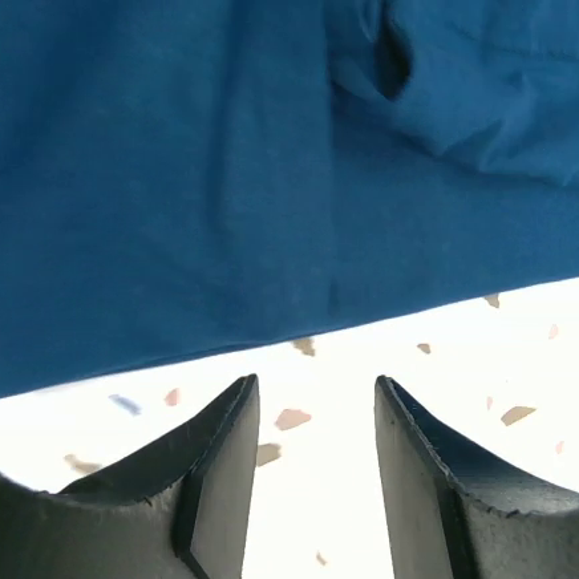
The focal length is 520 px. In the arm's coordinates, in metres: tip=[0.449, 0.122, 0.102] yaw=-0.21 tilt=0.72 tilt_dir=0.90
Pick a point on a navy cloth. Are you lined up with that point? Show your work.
Navy cloth: pixel (130, 185)
Spot straight below the gripper: (242, 320)
Gap right in the picture ≈ -0.043 m
Gap up in the picture ≈ 0.058 m
Picture right, in the arm's axes = (cos(yaw), sin(yaw)) = (cos(-0.21), sin(-0.21)) = (0.978, -0.208)
Picture up, in the arm's axes = (-sin(yaw), cos(yaw)) = (0.208, 0.978)
Move = gap right × picture right + gap up × picture up = -0.043 × (0.978, -0.208) + 0.058 × (0.208, 0.978) = (-0.030, 0.066) m
New position = tip + move = (0.449, 0.122) + (-0.030, 0.066) = (0.419, 0.188) m
Distance to move = √((-0.030)² + 0.066²) = 0.072 m
Lined up (within 0.02 m)? 0.072 ≥ 0.02, so no
